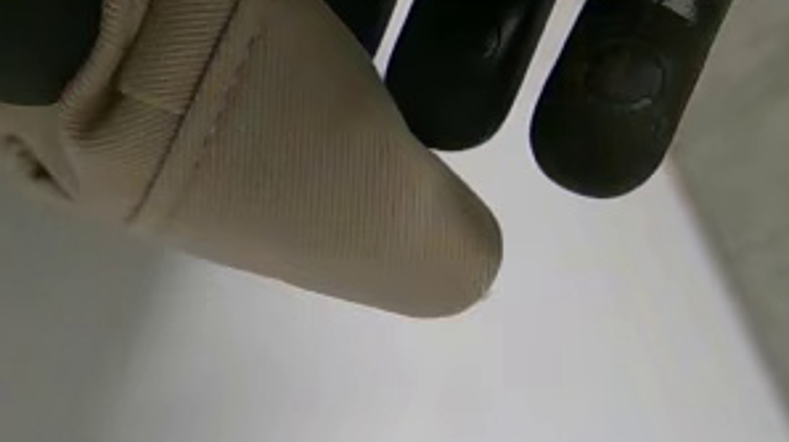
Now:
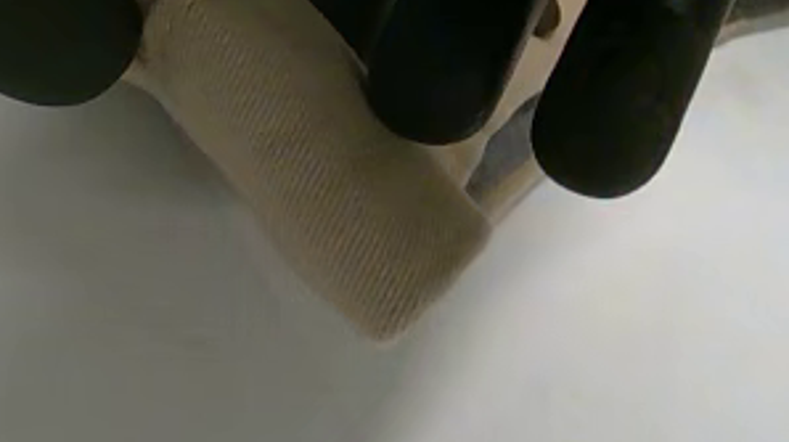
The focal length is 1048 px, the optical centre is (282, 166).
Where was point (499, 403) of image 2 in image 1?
out of view
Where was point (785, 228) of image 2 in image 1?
out of view
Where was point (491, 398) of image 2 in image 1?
out of view
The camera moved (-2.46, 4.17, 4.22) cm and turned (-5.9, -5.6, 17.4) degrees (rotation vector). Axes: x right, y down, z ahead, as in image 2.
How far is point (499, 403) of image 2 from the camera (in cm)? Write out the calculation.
Match in image 1: out of view, so can't triangulate
Depth ≈ 17.5 cm
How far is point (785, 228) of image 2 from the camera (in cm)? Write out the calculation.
Match in image 1: out of view, so can't triangulate
Depth ≈ 26.0 cm
